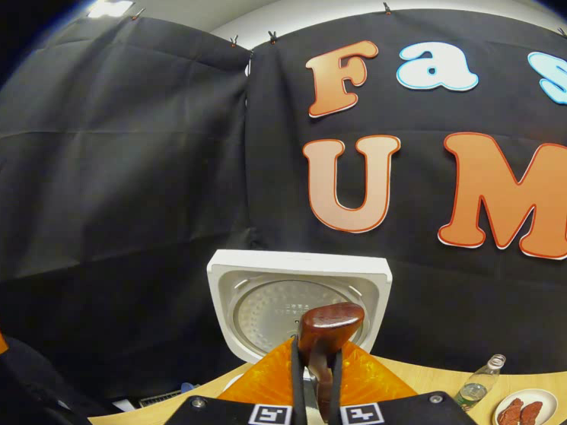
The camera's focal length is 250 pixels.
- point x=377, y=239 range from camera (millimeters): 614
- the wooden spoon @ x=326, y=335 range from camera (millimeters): 95
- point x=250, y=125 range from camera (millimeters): 931
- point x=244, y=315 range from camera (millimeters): 304
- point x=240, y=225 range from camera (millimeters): 907
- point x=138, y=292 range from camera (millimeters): 583
